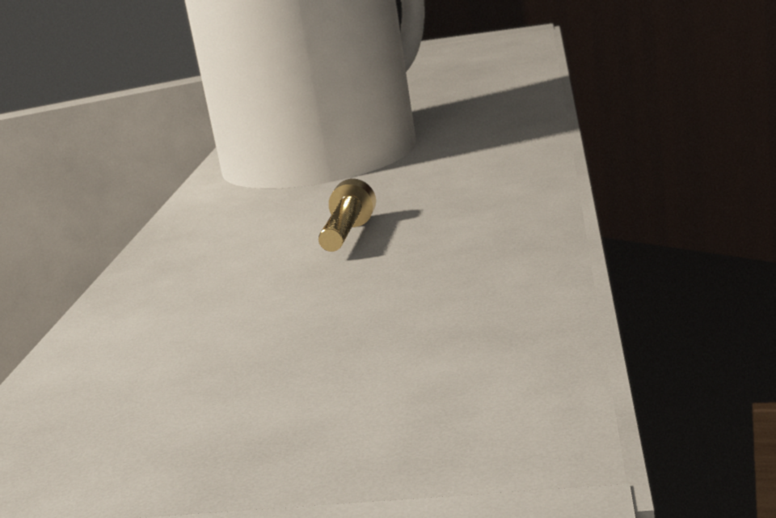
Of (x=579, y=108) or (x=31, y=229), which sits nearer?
(x=31, y=229)

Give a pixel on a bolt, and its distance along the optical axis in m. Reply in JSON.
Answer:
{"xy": [347, 212], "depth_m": 0.358}

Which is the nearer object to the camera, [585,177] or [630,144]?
[585,177]

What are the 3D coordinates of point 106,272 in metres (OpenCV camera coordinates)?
(-0.094, 0.004, 0.372)

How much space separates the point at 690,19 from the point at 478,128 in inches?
140.36

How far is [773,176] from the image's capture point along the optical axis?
3.81m

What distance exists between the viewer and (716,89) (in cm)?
383.9

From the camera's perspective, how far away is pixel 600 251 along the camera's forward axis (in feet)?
1.06

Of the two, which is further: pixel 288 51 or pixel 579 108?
pixel 579 108

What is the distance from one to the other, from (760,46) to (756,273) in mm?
772

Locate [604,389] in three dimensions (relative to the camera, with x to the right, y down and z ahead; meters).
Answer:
(0.048, 0.029, 0.247)

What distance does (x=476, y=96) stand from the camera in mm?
527

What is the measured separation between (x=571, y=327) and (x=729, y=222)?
3.90 m

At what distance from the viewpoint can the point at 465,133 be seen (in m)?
0.47

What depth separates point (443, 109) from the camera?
51.3 cm

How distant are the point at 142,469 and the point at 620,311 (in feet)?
11.80

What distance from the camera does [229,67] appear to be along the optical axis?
42.3 cm

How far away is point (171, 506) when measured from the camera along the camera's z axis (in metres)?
0.23
